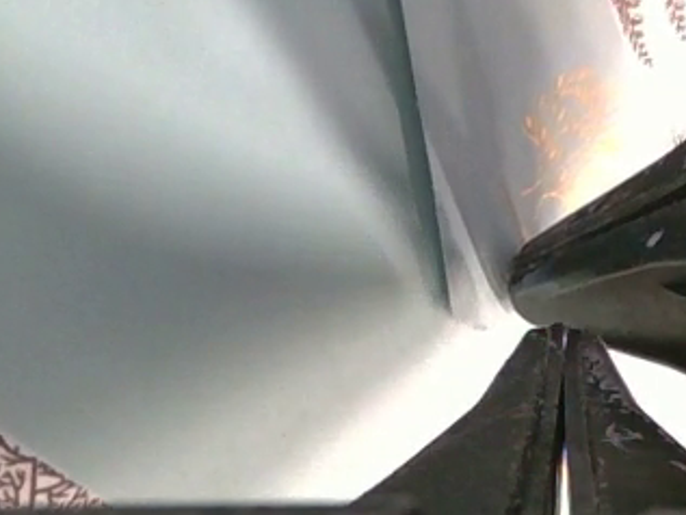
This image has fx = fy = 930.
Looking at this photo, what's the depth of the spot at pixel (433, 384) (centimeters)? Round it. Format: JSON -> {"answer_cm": 16}
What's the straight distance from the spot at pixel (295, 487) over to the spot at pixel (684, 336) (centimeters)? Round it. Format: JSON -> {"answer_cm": 6}
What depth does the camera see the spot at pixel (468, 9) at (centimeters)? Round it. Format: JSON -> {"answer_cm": 14}
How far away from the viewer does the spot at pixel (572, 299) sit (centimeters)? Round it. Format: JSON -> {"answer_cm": 14}
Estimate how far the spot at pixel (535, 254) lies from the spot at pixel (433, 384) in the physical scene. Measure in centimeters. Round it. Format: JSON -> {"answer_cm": 3}
